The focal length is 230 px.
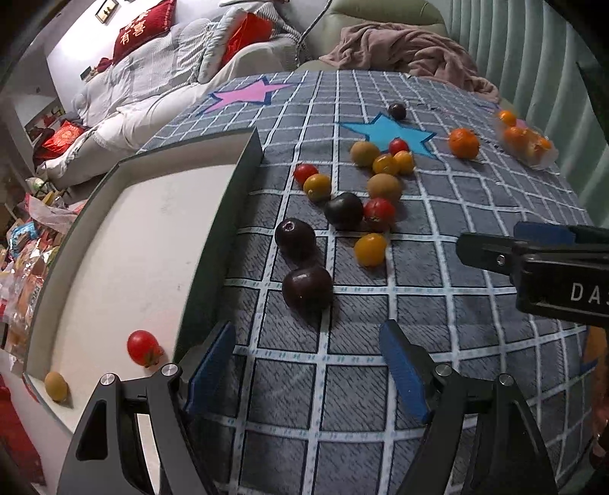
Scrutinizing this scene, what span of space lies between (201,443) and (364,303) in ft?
0.42

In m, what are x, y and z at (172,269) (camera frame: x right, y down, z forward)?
(-0.100, 0.007, 0.154)

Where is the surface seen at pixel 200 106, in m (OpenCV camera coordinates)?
(-0.219, -0.314, 0.369)

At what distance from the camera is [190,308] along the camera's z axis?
4.18 inches

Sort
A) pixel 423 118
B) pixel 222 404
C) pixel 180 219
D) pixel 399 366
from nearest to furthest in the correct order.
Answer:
pixel 399 366 → pixel 222 404 → pixel 180 219 → pixel 423 118

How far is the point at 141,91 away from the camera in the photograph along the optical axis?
109.3cm

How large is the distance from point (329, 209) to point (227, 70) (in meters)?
0.97

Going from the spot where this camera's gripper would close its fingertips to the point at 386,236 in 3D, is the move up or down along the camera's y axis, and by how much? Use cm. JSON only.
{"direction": "up", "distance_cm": 5.1}

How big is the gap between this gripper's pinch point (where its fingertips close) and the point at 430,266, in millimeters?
89

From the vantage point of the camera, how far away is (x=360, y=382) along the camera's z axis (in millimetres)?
109

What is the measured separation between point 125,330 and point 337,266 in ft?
0.53

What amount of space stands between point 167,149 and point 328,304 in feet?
0.81

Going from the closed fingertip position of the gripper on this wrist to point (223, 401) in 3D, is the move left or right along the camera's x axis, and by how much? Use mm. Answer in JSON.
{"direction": "left", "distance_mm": 46}

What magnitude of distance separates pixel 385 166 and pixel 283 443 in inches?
8.19

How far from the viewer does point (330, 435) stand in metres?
0.10

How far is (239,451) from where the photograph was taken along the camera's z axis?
0.297ft

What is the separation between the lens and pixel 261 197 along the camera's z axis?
0.617 ft

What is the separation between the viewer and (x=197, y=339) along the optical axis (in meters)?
0.11

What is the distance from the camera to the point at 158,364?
11.6 cm

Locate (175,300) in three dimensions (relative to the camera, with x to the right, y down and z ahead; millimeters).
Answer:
(-90, 27, 140)

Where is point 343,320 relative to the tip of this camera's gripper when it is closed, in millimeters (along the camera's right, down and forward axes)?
(21, -1, -2)

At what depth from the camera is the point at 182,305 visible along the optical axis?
138 millimetres

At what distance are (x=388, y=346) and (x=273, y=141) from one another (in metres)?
0.24

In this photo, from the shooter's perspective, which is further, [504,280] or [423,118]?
[423,118]

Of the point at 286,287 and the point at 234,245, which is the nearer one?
the point at 286,287

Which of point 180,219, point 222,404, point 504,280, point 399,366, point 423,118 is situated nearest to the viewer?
point 399,366
